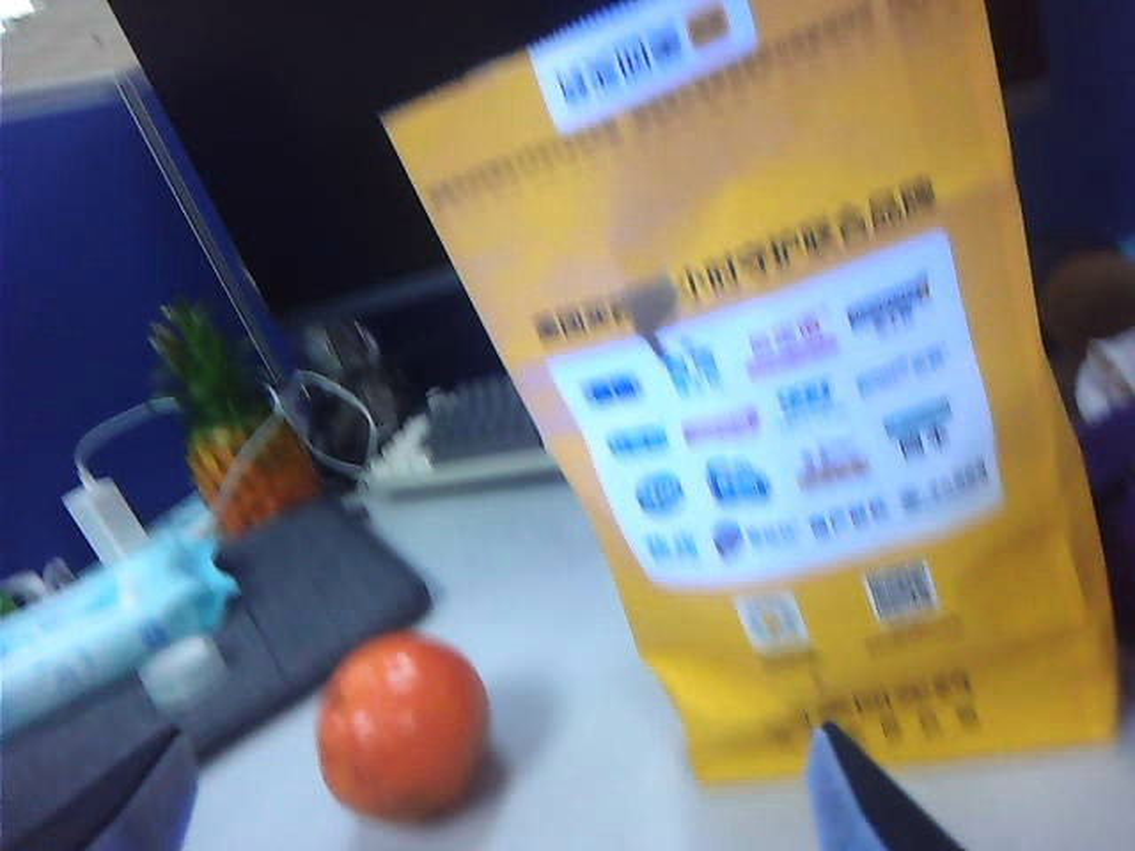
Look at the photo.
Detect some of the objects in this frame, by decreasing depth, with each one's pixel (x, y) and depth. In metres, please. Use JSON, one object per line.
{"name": "white cable", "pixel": [96, 437], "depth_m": 0.804}
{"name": "white power adapter", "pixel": [98, 506], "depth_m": 0.753}
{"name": "pineapple", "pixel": [222, 403], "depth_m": 0.727}
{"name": "computer keyboard", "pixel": [481, 429], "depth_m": 0.709}
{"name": "black computer monitor", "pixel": [275, 107], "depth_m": 0.627}
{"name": "dark gray pad", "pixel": [316, 582], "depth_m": 0.590}
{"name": "light blue tissue pack", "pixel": [96, 630], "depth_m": 0.553}
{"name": "white bottle cap", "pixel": [185, 671], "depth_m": 0.506}
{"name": "red tomato", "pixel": [401, 727], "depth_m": 0.342}
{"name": "yellow paper bag", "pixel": [754, 279], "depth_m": 0.215}

